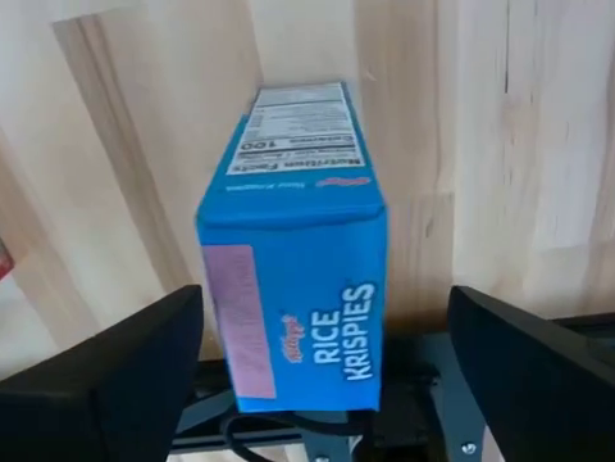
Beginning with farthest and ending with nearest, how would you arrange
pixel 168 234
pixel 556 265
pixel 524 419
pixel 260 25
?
pixel 556 265 > pixel 168 234 > pixel 260 25 > pixel 524 419

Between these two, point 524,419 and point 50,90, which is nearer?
point 524,419

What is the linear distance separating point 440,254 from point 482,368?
120 mm

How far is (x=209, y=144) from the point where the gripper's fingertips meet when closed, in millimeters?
96

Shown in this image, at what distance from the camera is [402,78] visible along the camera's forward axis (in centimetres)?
16.5

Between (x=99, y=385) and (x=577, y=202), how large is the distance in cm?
21.2

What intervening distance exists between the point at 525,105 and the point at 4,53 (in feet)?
0.676

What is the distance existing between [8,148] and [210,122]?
0.287 feet

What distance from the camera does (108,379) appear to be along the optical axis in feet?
0.197

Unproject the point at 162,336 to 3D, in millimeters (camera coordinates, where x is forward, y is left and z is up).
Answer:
(78, 28, -20)

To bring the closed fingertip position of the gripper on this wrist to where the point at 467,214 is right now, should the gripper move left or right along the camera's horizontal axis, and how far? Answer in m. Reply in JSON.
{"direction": "right", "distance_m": 0.068}

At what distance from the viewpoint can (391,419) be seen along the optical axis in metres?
0.222

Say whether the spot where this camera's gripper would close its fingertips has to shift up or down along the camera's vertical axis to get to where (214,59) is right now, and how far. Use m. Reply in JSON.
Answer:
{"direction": "up", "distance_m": 0.084}

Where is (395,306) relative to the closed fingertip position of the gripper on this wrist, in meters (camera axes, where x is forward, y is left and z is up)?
(0.115, -0.041, -0.021)

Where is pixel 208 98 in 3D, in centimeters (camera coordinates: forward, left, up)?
(16.3, 4.0, 5.3)

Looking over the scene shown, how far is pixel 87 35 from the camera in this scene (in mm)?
150

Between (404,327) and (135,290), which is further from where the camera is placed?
(404,327)

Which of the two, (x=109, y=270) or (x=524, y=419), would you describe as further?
(x=109, y=270)

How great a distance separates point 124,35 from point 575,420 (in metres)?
0.172

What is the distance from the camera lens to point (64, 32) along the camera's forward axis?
14.9cm

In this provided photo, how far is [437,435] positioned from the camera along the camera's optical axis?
0.227 m

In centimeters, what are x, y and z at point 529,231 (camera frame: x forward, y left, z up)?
(20.3, -10.6, 0.0)

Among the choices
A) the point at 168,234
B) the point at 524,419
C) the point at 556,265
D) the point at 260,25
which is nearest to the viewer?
the point at 524,419

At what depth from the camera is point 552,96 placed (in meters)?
0.173

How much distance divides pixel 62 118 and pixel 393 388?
21.2 centimetres

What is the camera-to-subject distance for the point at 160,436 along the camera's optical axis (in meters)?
0.079

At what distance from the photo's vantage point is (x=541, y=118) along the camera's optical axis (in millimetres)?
177
